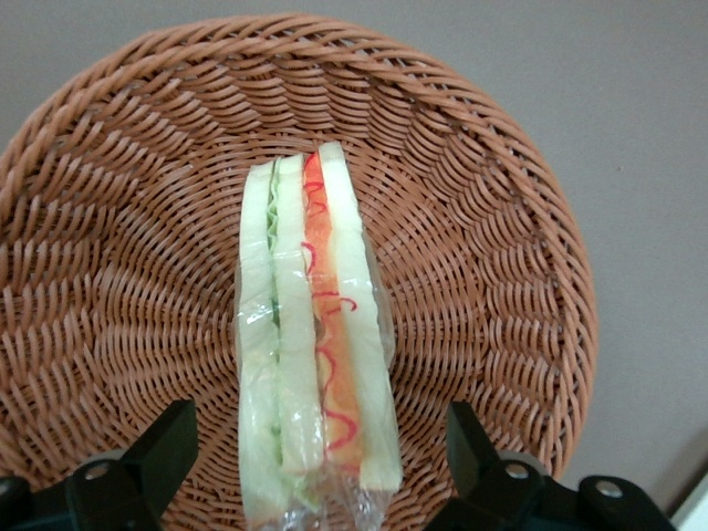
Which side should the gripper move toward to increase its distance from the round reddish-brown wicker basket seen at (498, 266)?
left

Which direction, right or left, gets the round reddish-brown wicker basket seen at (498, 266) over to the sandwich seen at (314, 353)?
left

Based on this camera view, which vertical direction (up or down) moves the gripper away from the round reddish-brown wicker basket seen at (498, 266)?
down

